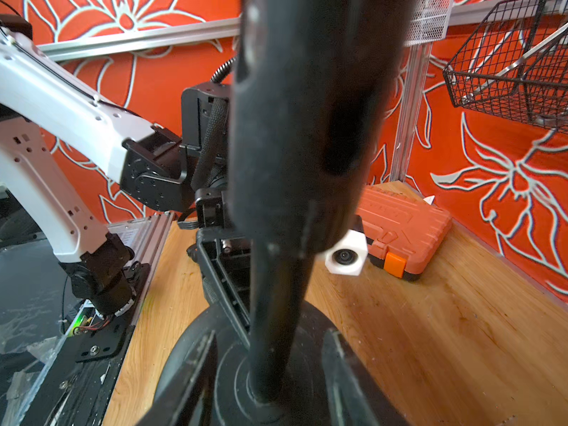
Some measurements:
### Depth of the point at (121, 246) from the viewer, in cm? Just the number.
40.9

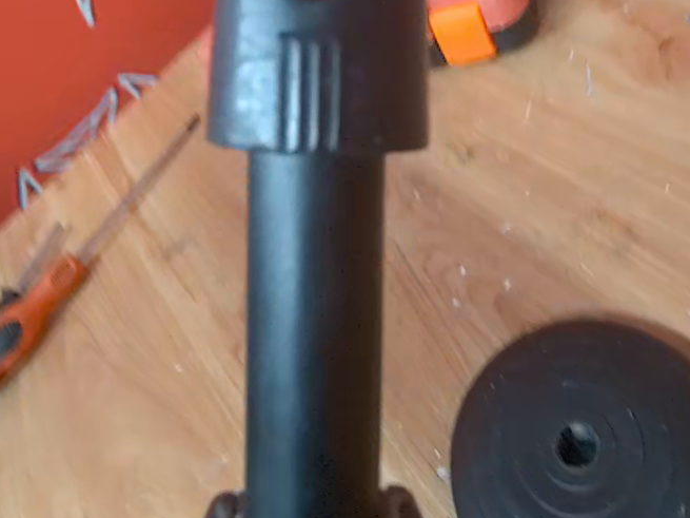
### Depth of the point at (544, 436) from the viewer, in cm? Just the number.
31.8

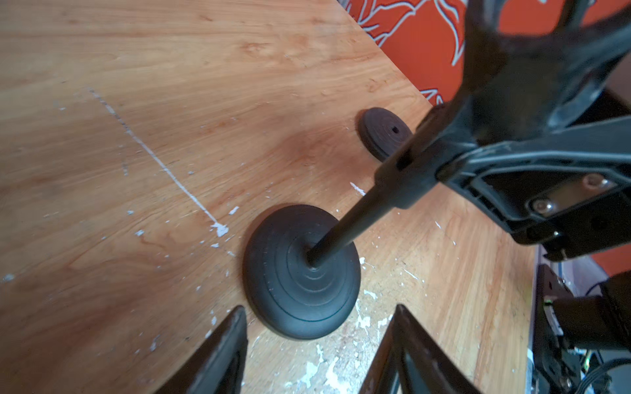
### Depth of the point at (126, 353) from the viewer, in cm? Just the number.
13.9

